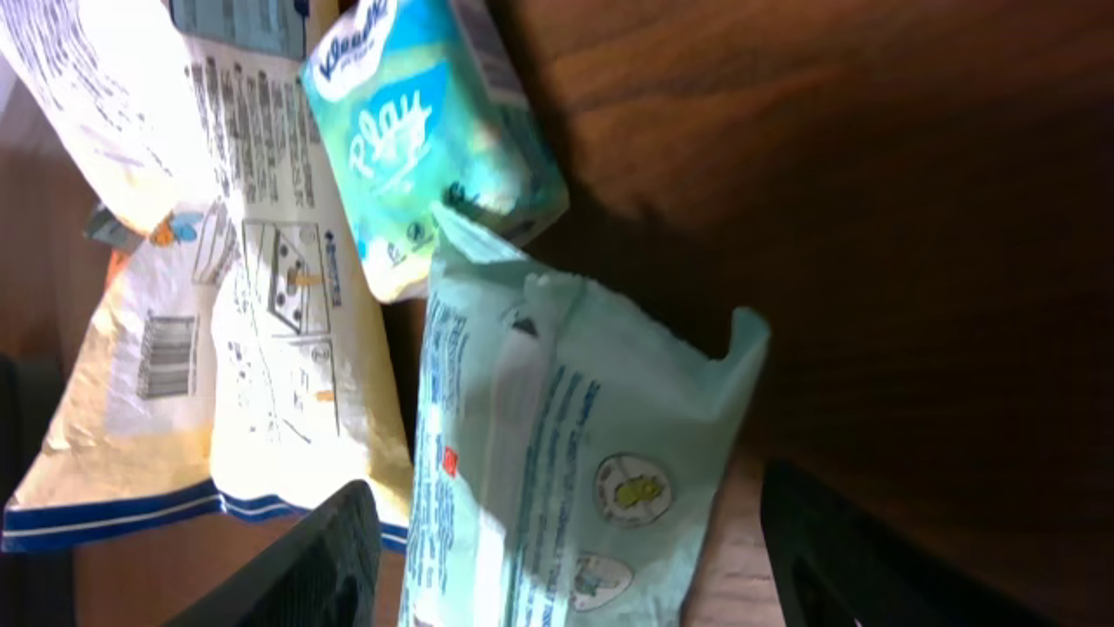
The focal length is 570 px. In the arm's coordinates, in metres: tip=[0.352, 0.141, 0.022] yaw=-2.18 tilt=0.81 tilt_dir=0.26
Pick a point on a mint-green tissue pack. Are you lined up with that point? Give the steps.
Mint-green tissue pack: pixel (582, 411)
Where the gripper would land if it went straight down: (550, 518)
Offset right in the image: about 0.010 m
Offset up in the image: about 0.019 m
Image right, in the arm's axes = (cos(yaw), sin(yaw)) = (cos(-2.18), sin(-2.18)) = (-0.572, -0.820)
Image up, in the arm's axes = (-sin(yaw), cos(yaw)) = (0.820, -0.572)
Move = offset right * image right + offset up * image up = 0.010 * (-0.572, -0.820) + 0.019 * (0.820, -0.572) = (0.010, -0.019) m
New position = tip + move = (0.352, 0.141) + (0.010, -0.019) = (0.362, 0.122) m
Distance to move = sqrt(0.010^2 + (-0.019)^2) = 0.021 m
Lined up (within 0.02 m)? 0.021 >= 0.02, so no
